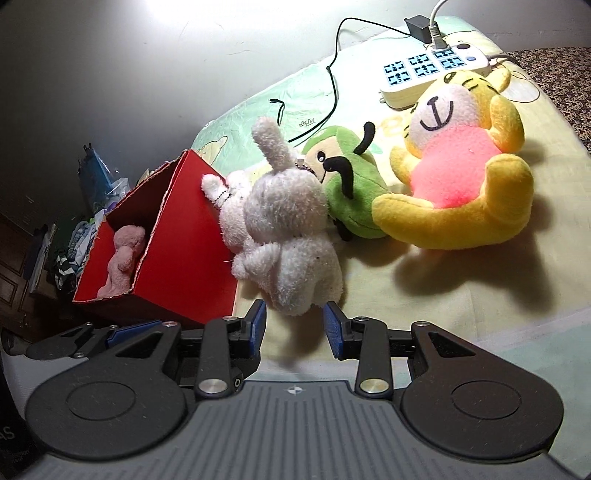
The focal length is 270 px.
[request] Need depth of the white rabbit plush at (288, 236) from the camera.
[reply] 219mm
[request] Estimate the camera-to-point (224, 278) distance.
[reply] 316mm
